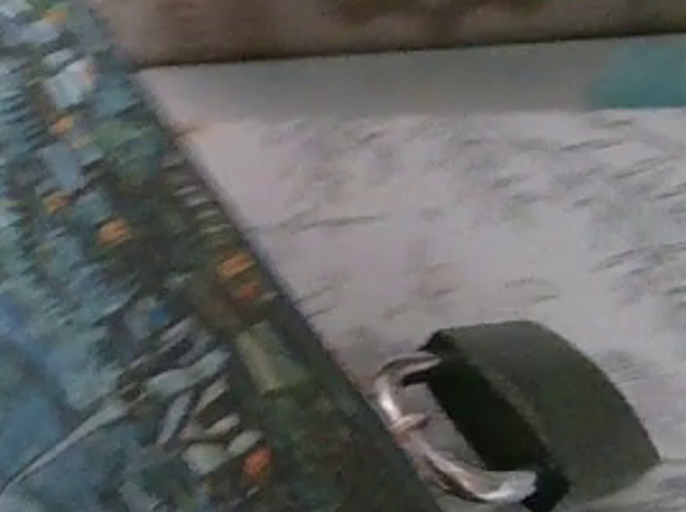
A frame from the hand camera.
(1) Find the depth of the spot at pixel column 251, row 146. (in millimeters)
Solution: 213 mm.
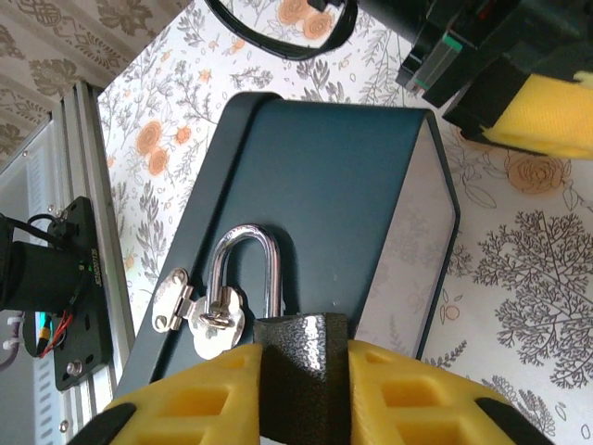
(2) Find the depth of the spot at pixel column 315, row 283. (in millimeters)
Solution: 105 mm.
